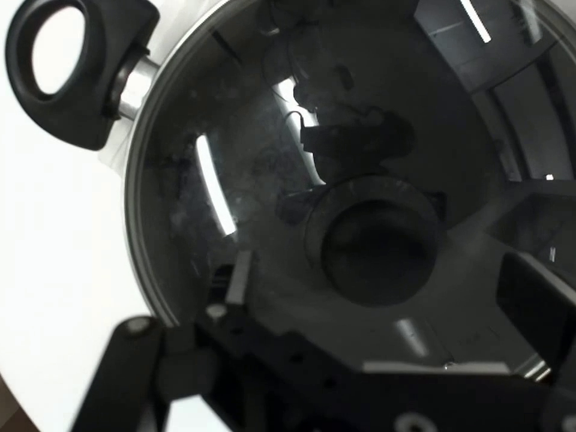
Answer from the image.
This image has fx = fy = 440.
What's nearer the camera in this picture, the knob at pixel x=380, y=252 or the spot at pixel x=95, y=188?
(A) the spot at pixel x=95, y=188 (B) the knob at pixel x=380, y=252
B
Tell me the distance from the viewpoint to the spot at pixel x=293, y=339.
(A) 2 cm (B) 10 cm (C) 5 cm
B
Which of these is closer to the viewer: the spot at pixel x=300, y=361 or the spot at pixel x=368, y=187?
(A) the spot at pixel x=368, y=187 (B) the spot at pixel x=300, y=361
B
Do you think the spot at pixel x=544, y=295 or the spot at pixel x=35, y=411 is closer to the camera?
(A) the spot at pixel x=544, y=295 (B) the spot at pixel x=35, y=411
A
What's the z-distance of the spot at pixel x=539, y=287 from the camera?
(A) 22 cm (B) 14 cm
B
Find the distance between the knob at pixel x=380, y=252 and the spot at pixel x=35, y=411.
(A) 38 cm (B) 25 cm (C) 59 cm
A
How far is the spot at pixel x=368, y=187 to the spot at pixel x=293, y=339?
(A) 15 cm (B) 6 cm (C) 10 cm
C
